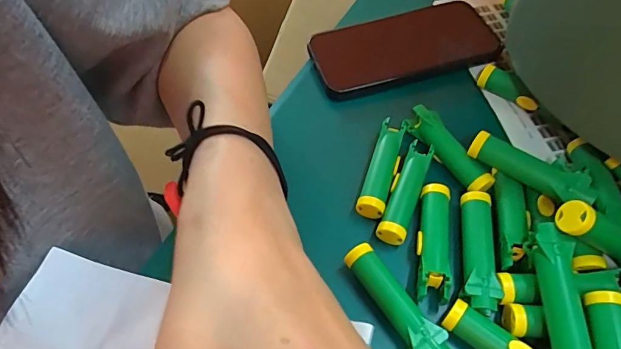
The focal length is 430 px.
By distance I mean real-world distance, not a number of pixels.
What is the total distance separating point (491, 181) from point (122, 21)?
0.251 meters

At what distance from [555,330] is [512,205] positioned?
0.085 m

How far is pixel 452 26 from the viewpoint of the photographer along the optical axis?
40.4cm

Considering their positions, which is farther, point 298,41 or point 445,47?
point 298,41

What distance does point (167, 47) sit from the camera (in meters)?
0.257

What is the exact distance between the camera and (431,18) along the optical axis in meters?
0.414

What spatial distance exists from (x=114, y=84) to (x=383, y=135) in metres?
0.188

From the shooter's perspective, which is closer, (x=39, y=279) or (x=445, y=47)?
(x=39, y=279)

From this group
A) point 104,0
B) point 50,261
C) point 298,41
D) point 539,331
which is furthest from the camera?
point 298,41

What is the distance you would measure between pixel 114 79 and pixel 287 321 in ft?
0.699

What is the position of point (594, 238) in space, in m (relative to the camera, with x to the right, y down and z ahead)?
(0.166, 0.038, 0.253)

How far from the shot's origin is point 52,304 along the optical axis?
26.7 centimetres

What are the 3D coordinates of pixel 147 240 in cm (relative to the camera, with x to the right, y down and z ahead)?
(-12.6, 5.1, 32.8)

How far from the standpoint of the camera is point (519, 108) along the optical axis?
1.160 feet

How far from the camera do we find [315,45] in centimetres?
39.8

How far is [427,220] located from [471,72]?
0.172 meters

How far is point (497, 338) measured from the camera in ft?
0.791

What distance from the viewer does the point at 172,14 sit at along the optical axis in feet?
0.799

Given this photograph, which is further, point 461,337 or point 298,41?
point 298,41

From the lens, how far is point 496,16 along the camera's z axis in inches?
16.77

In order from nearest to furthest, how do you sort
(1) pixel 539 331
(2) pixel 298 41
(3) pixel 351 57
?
(1) pixel 539 331 → (3) pixel 351 57 → (2) pixel 298 41

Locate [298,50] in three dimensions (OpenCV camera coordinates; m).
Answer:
(-0.024, -0.235, 0.835)

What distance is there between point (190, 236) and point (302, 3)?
0.764 metres
